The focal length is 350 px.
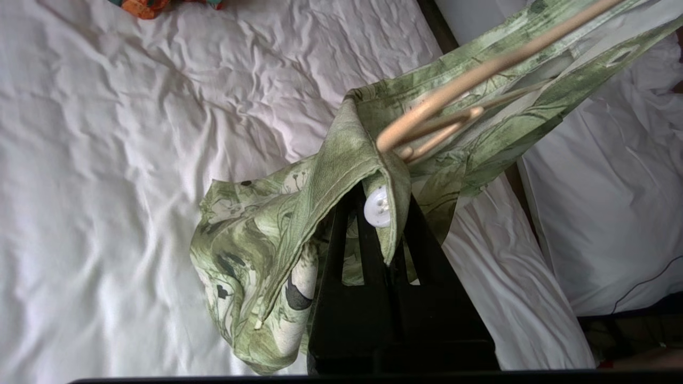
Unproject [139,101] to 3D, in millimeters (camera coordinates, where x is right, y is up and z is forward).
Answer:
(-308, 145, 518)

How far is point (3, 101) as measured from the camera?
1.442 feet

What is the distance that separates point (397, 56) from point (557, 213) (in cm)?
85.1

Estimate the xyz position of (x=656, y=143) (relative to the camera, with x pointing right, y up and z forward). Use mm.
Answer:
(1173, 200, 1274)

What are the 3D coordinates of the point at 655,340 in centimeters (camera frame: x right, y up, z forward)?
(130.0, -59.7, 141.7)

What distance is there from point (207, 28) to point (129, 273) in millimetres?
463

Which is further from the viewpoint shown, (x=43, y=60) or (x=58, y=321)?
(x=43, y=60)

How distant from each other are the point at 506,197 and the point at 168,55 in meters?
0.759

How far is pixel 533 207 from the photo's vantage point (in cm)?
131.5

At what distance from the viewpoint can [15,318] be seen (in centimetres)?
36.1

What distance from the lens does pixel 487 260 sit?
2.283 feet

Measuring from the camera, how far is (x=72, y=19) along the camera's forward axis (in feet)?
1.715

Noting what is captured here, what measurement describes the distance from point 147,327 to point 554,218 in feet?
4.329

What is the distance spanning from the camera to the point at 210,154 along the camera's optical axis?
0.531 metres

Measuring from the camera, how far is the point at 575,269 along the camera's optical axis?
3.974 ft

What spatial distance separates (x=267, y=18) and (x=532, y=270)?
2.568 feet

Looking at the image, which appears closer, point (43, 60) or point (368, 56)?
point (43, 60)

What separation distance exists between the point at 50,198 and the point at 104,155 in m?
0.083

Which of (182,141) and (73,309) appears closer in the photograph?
(73,309)

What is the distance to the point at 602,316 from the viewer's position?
1.227m

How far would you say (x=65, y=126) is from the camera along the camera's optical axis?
461mm

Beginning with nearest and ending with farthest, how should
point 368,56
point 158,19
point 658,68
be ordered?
point 158,19
point 368,56
point 658,68

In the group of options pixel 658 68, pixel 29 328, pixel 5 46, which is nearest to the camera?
pixel 29 328
